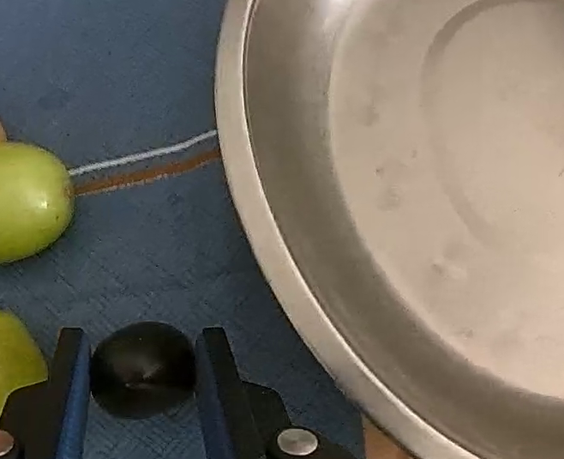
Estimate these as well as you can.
Q1. Does the steel bowl at x=554, y=163 fall at a range of less than 10 inches from the camera?
A1. Yep.

Q2. From the camera, how far is the surface at x=479, y=218? Round it.
A2. 6 inches.

Q3. How far away from the viewer does the dark plum at x=143, y=371 sit? Round it.
A3. 4 inches.

